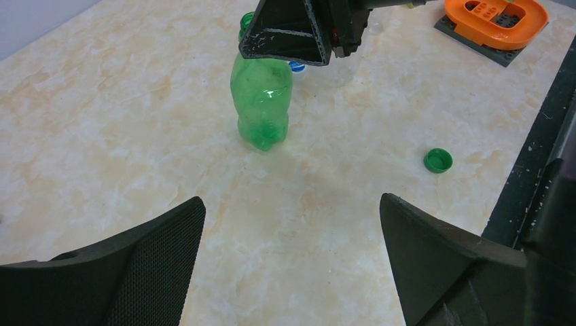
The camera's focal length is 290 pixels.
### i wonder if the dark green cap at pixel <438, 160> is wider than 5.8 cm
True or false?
false

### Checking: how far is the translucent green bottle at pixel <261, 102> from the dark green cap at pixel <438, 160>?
roughly 23.2 cm

